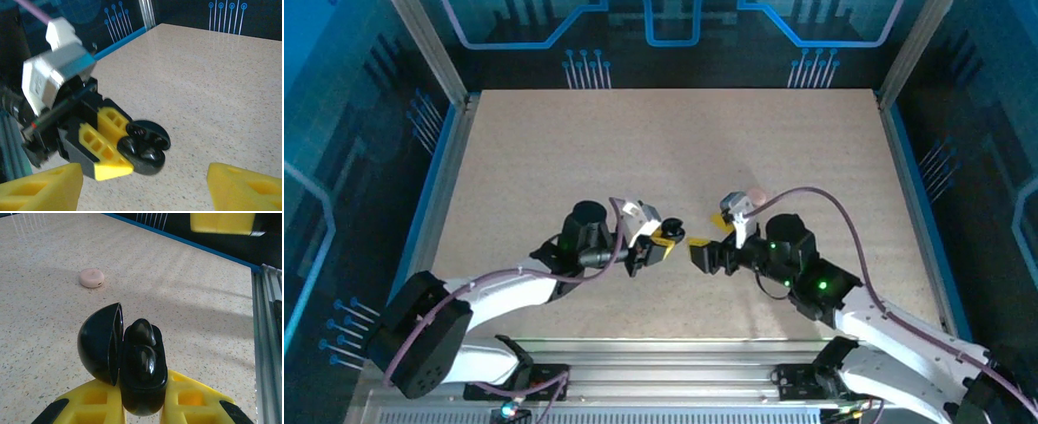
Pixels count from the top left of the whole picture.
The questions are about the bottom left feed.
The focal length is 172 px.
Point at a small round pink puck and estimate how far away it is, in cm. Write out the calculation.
Location: (91, 278)
Edges: (79, 278), (104, 278)
Span in pixels = 104 - 79 = 25 px
Actual span ≈ 4.9 cm
Depth = focal length × actual span / span in pixels = 172 × 4.9 / 25 = 33.7 cm
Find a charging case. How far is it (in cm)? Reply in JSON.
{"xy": [143, 384], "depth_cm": 6.4}
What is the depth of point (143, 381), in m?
0.064
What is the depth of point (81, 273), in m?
0.339
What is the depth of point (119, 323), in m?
0.087
